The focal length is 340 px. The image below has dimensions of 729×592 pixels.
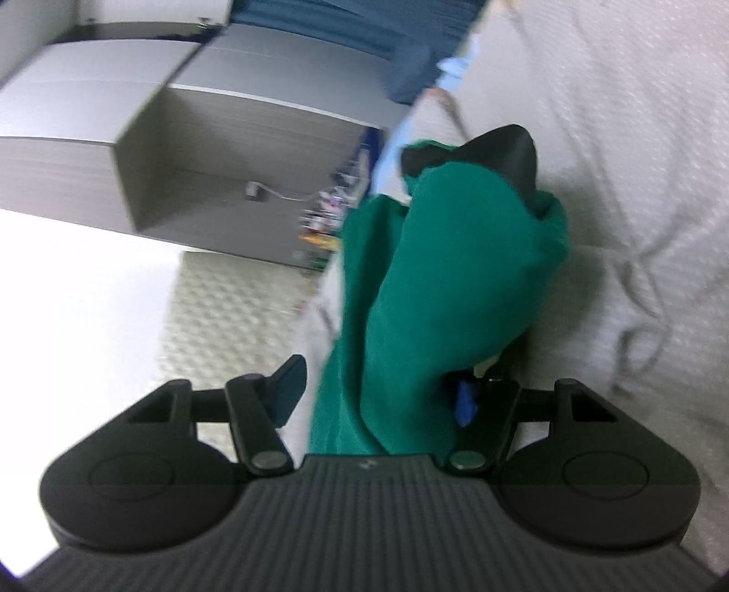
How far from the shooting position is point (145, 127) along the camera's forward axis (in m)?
0.924

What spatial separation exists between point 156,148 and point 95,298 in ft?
2.102

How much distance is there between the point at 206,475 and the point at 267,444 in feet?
0.052

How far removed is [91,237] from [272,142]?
88.5 cm

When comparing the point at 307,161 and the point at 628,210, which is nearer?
the point at 628,210

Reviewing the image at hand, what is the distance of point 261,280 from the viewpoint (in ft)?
3.563

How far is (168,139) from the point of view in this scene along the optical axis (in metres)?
1.132

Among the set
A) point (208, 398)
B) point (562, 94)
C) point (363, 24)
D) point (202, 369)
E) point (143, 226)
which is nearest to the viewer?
point (208, 398)

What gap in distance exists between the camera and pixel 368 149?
102.0 cm

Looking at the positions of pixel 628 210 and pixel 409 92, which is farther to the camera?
pixel 409 92

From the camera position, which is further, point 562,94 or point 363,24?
point 363,24

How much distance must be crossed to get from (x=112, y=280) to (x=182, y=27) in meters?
1.415

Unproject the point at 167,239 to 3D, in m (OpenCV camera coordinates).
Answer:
(-0.756, -0.161, 1.088)

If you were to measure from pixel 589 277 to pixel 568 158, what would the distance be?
0.070 metres

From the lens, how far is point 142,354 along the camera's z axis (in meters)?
0.963

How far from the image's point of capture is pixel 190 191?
121.2cm

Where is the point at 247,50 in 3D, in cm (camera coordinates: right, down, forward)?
(-56.9, -107.2, 121.1)

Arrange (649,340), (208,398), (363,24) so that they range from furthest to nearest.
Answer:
(363,24) > (649,340) > (208,398)

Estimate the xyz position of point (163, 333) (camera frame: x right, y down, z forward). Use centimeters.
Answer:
(-64.4, 15.8, 90.2)

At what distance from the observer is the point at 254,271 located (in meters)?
1.093

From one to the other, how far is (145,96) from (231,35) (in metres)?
0.698

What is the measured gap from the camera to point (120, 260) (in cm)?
107.7

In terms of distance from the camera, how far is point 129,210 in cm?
96.5
